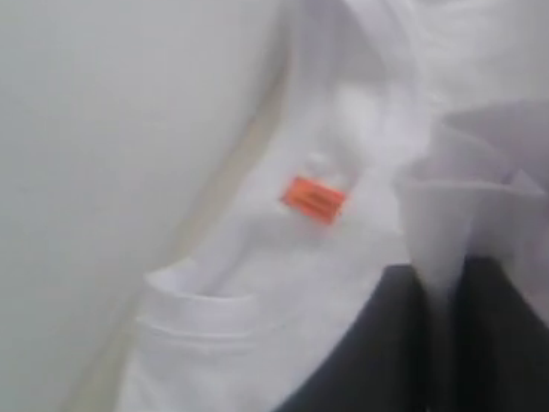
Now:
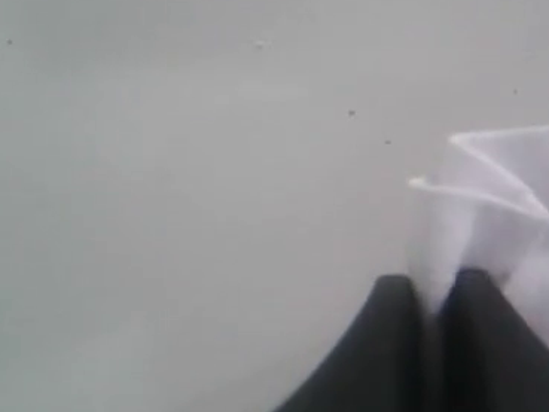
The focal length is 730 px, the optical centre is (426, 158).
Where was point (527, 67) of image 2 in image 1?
out of view
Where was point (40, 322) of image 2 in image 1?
out of view
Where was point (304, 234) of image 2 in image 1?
out of view
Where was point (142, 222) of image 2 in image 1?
out of view
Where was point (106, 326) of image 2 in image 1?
out of view
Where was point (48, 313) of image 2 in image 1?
out of view
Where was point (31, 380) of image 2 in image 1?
out of view
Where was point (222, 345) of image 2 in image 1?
out of view
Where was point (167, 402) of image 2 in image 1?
out of view
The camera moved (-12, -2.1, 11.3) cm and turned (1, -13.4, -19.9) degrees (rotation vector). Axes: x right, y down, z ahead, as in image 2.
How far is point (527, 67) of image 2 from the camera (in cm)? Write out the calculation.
In image 1: out of view, so can't triangulate
Depth: about 21.4 cm
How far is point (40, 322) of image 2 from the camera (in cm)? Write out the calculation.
In image 1: out of view, so can't triangulate
Depth: about 20.5 cm
